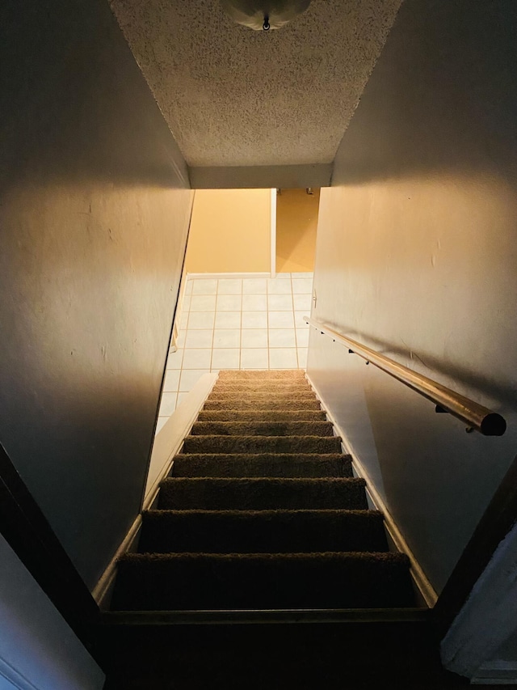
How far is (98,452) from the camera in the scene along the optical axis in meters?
1.13

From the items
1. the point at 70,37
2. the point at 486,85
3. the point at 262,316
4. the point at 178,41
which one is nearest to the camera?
the point at 486,85

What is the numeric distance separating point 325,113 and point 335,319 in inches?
46.7

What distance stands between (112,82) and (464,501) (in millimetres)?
1560

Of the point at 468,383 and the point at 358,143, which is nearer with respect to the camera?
the point at 468,383

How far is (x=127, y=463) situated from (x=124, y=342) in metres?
0.44

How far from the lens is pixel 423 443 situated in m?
1.15

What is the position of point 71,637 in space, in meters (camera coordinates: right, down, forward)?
(-0.45, 0.70, 0.91)

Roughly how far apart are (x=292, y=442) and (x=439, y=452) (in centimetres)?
127

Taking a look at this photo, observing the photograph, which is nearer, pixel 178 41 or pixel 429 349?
pixel 429 349

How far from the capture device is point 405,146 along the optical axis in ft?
3.85

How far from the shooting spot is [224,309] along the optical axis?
5.68 m

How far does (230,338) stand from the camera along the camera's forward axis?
529 cm

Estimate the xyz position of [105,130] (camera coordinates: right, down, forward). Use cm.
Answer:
(-45, -63, 112)

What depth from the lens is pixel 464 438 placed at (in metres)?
0.90

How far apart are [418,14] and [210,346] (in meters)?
4.39

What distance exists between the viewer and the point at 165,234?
6.45ft

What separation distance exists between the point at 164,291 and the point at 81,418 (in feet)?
3.61

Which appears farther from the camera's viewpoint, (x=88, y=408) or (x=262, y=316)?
(x=262, y=316)

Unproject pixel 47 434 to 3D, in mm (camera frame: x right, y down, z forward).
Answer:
(-470, 200, 842)

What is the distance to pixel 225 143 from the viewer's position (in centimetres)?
230

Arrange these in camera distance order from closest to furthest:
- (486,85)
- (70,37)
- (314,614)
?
(486,85), (70,37), (314,614)

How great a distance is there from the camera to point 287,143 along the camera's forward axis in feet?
7.64
